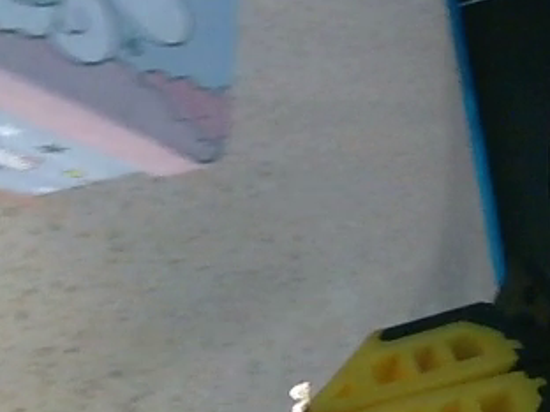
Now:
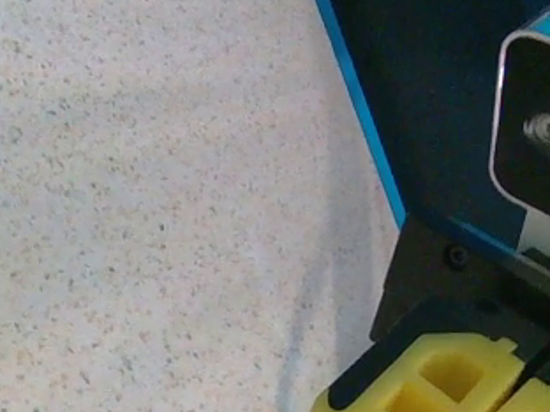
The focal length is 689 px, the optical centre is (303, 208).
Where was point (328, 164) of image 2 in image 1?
[443, 200]
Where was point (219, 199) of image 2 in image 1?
[349, 219]
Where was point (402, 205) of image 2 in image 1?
[502, 251]
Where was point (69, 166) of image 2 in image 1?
[231, 164]
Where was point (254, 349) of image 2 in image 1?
hidden
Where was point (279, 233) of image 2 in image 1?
[394, 261]
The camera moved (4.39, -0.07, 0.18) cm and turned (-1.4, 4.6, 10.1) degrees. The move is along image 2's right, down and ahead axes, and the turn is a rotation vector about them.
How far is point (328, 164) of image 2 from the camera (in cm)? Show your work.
Same point in image 1: (443, 200)
Lens distortion: small
Corrected for the turn = (443, 200) rotated by (1.4, -4.6, -10.1) degrees = (382, 164)
Shift in x = 382 - 328 = 54 px
Pixels from centre = 382 - 303 = 79 px
Depth = (focal length · move right - pixels from centre · move ahead) / shift = (689 · 4.39 - 79 · 0.18) / 54 = (3024.71 - 14.22) / 54 = 3010.49 / 54 = 55.7 cm
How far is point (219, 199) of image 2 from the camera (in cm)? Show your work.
Same point in image 1: (349, 219)
Lens distortion: small
Corrected for the turn = (349, 219) rotated by (1.4, -4.6, -10.1) degrees = (294, 199)
Shift in x = 294 - 219 = 75 px
Pixels from centre = 294 - 303 = -9 px
Depth = (focal length · move right - pixels from centre · move ahead) / shift = (689 · 4.39 - (-9) · 0.18) / 75 = (3024.71 - (-1.62)) / 75 = 3026.33 / 75 = 40.4 cm
